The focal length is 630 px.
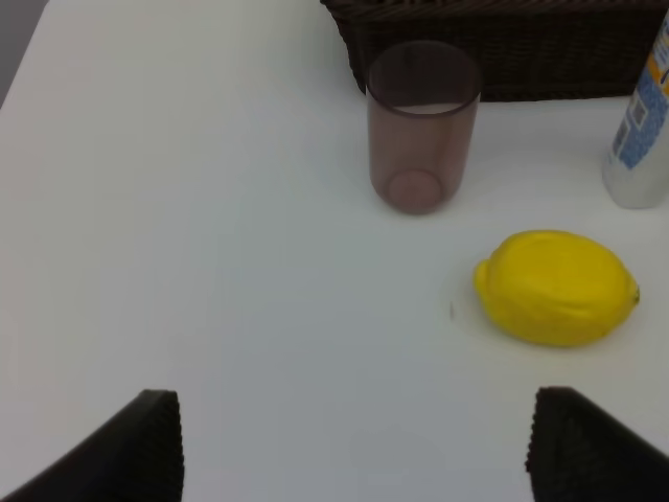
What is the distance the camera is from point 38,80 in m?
0.531

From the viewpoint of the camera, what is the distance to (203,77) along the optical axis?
0.531 metres

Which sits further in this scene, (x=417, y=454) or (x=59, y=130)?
(x=59, y=130)

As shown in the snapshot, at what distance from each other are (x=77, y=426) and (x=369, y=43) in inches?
12.00

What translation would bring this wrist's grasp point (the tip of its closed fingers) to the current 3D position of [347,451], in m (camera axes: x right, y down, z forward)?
(0.001, 0.080, 0.234)

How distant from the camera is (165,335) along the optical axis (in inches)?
15.71

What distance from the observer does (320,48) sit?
0.553 m

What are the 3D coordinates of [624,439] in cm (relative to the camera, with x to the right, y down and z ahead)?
(4.3, 2.8, 9.7)

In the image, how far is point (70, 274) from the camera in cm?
42.5

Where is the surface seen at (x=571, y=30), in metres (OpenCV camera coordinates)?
(0.160, -0.155, 0.444)

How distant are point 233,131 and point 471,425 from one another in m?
0.284

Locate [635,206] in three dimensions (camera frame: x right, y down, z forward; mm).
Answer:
(206, -34, 448)

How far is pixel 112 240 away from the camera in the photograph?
1.446 ft

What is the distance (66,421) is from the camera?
0.368 metres

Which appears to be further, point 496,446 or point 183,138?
point 183,138

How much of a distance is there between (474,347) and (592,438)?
0.301m

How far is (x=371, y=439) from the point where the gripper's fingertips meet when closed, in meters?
0.249

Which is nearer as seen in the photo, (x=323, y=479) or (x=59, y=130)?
(x=323, y=479)

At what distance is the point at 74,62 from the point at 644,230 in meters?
0.470

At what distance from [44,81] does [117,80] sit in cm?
6.0

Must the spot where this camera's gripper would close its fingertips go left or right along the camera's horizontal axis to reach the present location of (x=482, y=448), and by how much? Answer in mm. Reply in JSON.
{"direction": "right", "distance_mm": 76}

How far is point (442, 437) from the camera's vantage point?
0.362 meters

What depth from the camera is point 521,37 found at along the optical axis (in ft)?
1.463

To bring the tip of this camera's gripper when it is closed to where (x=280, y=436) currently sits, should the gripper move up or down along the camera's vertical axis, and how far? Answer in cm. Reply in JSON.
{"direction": "down", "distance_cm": 7.3}

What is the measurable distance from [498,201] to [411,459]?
198 millimetres
